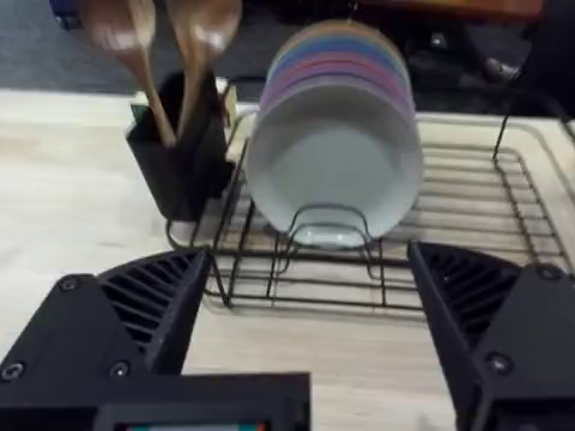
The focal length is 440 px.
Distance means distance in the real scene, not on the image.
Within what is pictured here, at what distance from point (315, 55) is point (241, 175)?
0.192 meters

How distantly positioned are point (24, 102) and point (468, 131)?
696mm

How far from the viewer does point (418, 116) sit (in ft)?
2.184

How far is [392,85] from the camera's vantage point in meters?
0.413

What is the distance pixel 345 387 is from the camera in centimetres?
37.0

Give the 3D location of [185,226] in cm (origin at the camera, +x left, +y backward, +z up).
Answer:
(11.7, -50.5, -1.3)

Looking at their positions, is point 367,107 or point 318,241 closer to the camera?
point 367,107

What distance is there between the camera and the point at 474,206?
52.2 cm

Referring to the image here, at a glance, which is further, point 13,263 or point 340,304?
point 13,263

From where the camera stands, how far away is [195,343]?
401 mm

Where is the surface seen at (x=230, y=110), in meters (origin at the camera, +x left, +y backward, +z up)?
(0.082, -0.637, 0.152)

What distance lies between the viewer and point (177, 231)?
49.9cm

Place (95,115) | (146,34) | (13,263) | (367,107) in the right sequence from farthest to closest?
(95,115)
(13,263)
(146,34)
(367,107)

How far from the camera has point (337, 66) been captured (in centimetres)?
40.5

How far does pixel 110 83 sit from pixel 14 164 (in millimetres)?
1719

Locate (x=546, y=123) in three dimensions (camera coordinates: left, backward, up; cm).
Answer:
(-40.1, -66.0, 14.2)

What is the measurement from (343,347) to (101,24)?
384mm

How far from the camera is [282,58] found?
485mm

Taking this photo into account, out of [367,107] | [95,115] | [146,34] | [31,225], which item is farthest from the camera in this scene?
[95,115]

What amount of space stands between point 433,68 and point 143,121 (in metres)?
1.886

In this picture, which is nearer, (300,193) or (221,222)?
(300,193)

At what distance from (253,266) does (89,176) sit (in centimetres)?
26.7

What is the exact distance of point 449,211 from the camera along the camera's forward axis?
1.696ft
